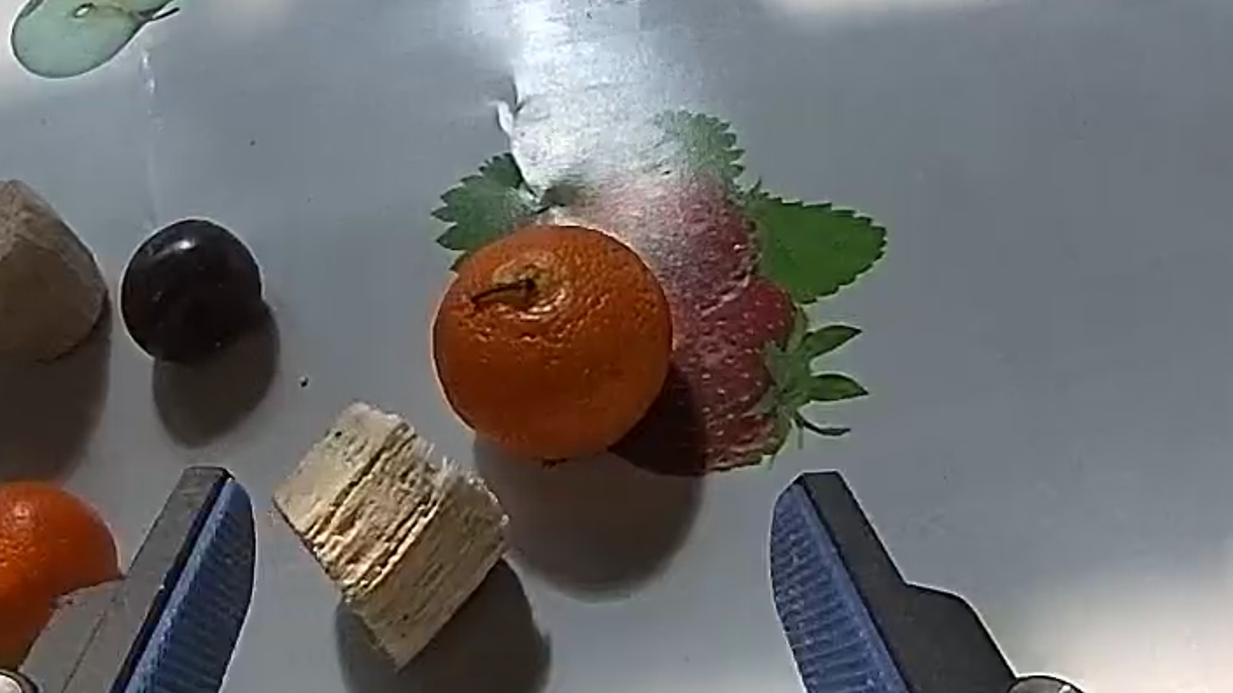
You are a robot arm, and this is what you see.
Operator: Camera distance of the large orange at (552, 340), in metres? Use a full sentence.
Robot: From the lens, the large orange at (552, 340) is about 0.148 m away.
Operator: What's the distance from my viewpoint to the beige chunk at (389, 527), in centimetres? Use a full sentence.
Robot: The estimated depth of the beige chunk at (389, 527) from the camera is 13.6 cm.
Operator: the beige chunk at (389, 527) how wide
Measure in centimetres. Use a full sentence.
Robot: A grasp on the beige chunk at (389, 527) requires a jaw opening of about 3.0 cm.
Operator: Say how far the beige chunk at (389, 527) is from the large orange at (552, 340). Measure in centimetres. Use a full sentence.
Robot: Measured point to point, the beige chunk at (389, 527) and the large orange at (552, 340) are 3.4 cm apart.
